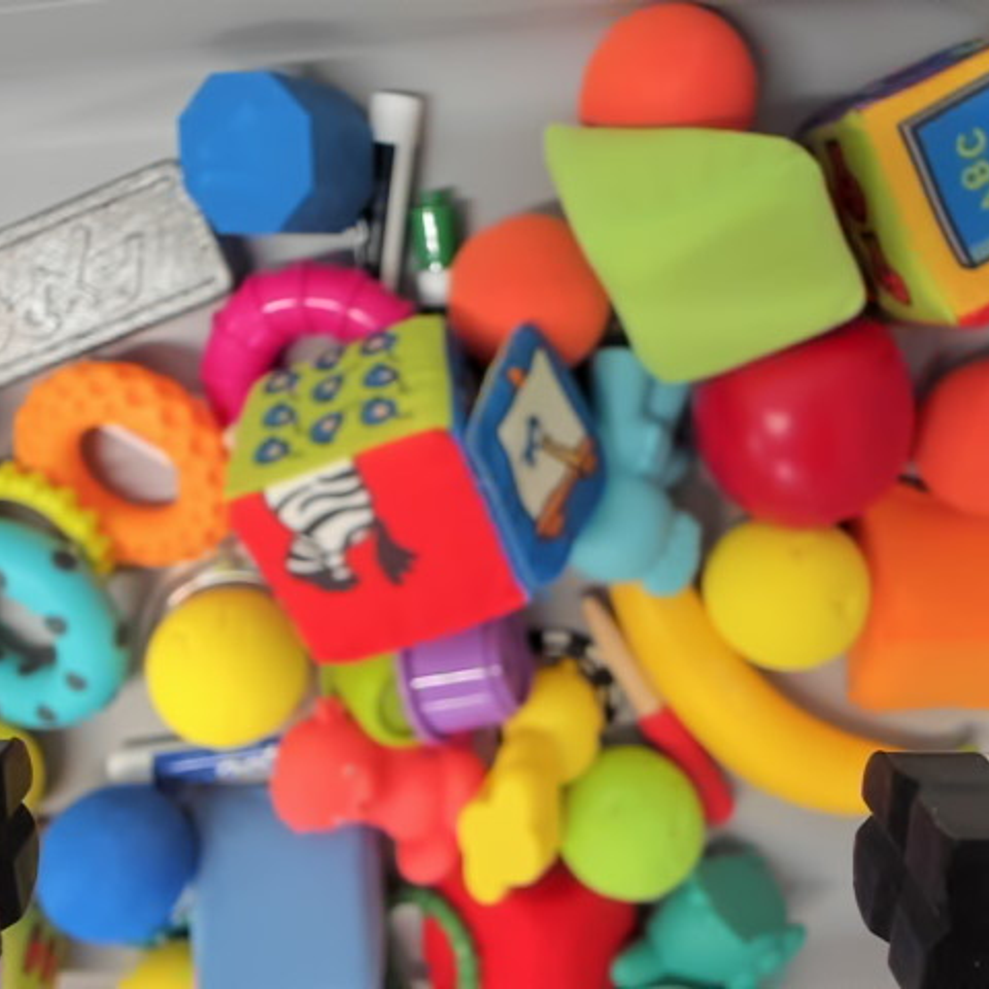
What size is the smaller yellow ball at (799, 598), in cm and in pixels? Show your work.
True span: about 6.2 cm
Opposite edges: (704, 591), (868, 604)
Span in pixels = sqrt((868 - 704)^2 + (604 - 591)^2) = 165 px
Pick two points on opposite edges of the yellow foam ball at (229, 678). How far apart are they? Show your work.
True span: about 5.9 cm
Opposite edges: (190, 599), (259, 738)
Span in pixels = sqrt((259 - 190)^2 + (738 - 599)^2) = 155 px
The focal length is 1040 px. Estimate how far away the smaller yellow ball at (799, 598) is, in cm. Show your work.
Distance from the camera = focal length * true span / span in pixels = 1040 * 6.2 / 165 = 39.1 cm
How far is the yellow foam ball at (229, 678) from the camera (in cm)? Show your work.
Distance from the camera = focal length * true span / span in pixels = 1040 * 5.9 / 155 = 39.6 cm
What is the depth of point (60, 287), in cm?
38.7
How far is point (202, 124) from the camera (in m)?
0.352
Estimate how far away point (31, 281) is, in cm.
38.6
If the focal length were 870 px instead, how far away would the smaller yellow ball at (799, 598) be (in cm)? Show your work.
Distance from the camera = focal length * true span / span in pixels = 870 * 6.2 / 165 = 32.7 cm
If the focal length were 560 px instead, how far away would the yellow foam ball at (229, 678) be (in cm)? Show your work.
Distance from the camera = focal length * true span / span in pixels = 560 * 5.9 / 155 = 21.3 cm
